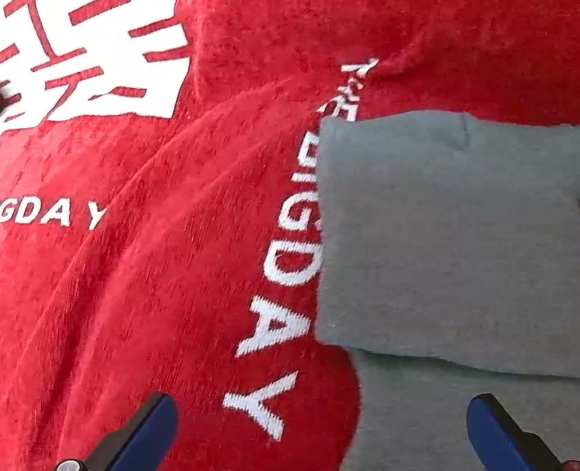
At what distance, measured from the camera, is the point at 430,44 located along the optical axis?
21.3 cm

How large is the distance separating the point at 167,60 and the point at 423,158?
276 millimetres

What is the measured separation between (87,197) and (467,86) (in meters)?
0.328

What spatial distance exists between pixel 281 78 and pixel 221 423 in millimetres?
282

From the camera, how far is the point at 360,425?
0.465 feet

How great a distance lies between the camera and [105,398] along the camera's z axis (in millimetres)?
176

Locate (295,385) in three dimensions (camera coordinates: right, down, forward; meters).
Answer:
(0.002, 0.074, 0.162)

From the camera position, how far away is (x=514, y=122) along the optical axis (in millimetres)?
236

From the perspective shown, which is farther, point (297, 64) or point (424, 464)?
point (297, 64)

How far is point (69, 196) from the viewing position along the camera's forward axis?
10.56 inches

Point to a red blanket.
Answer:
[487,10]

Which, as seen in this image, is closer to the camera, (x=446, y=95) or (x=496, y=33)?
(x=496, y=33)

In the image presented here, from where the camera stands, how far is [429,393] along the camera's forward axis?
144 mm

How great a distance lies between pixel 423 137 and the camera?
0.722 ft

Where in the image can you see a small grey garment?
(443, 248)

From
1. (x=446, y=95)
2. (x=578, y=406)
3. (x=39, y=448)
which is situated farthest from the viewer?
(x=446, y=95)

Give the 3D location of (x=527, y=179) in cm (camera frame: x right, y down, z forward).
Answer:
(16.0, -4.5, 19.6)

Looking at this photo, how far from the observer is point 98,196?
10.60 inches

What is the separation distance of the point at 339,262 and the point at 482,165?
122 millimetres
